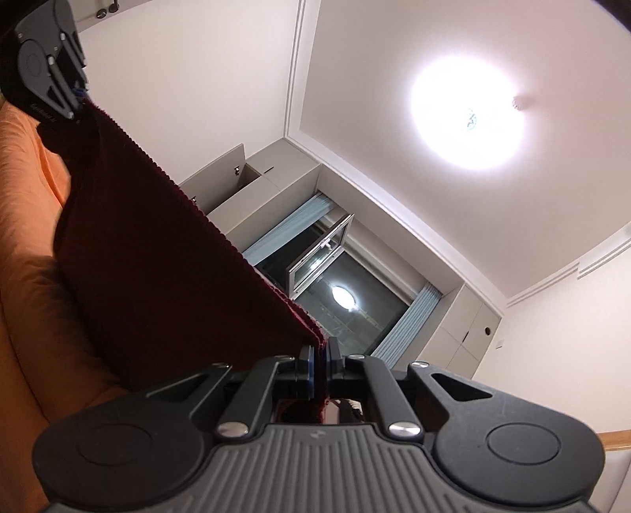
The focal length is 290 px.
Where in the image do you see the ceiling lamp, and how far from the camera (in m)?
(467, 118), 1.708 m

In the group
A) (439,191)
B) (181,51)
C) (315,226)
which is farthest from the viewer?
(315,226)

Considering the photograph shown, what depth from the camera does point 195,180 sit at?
7.614 ft

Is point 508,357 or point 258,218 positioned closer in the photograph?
point 508,357

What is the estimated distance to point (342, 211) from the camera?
3234 mm

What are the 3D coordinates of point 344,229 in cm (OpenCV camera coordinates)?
(24.4, -46.5, 288.3)

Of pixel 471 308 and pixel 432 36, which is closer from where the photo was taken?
pixel 432 36

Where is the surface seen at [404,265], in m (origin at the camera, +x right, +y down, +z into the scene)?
(0.914, -0.115, 3.102)

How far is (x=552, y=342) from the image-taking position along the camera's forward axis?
1491 millimetres

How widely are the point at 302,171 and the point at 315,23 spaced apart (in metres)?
1.48

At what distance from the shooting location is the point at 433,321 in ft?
8.53

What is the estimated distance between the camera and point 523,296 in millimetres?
2354

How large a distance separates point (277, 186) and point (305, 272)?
88.3 cm

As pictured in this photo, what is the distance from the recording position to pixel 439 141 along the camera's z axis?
2025 mm

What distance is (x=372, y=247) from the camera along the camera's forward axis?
3.17 metres

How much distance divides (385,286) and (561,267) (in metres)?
1.96

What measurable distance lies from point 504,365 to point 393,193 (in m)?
1.91

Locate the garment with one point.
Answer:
(158, 276)

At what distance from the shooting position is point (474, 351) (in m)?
2.31
